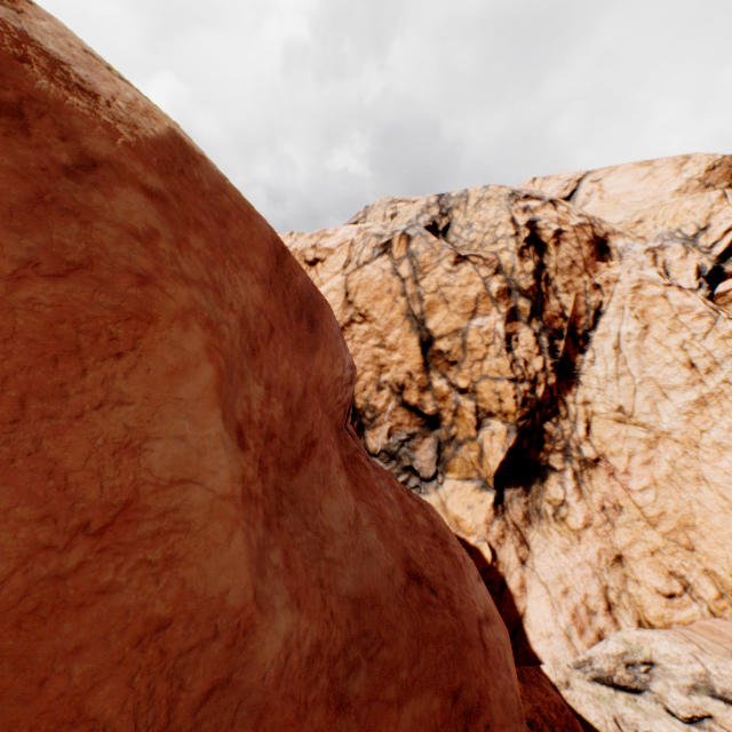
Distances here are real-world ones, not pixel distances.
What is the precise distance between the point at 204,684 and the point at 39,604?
823mm

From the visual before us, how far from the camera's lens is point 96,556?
1.26 m

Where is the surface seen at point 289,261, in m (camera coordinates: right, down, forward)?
(-0.65, -0.89, 3.11)

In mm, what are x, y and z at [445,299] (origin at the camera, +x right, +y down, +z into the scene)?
(4347, -3659, 20016)

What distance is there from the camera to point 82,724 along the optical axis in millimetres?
1226

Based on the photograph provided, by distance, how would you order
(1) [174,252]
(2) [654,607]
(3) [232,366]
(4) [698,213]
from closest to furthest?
1. (1) [174,252]
2. (3) [232,366]
3. (2) [654,607]
4. (4) [698,213]

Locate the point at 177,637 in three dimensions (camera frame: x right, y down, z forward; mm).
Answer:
(-757, 1092, 1472)

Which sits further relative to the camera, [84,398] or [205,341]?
[205,341]

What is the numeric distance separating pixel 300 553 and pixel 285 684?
2.13 ft

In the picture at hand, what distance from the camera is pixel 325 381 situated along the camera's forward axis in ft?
11.9

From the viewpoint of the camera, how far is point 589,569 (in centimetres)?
1619

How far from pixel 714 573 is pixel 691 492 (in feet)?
11.1

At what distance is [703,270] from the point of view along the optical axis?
22500 millimetres

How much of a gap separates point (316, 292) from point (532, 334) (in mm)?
18686

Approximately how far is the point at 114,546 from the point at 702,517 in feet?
76.8

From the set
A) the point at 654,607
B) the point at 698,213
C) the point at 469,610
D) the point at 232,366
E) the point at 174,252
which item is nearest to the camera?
the point at 174,252

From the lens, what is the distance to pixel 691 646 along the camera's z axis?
12.4 m

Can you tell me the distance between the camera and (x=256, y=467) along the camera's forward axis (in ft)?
6.97

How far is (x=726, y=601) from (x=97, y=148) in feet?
78.7

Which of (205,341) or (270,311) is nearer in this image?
(205,341)

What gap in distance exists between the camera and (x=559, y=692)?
40.1 ft

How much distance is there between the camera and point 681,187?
150ft

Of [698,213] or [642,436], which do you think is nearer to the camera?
[642,436]
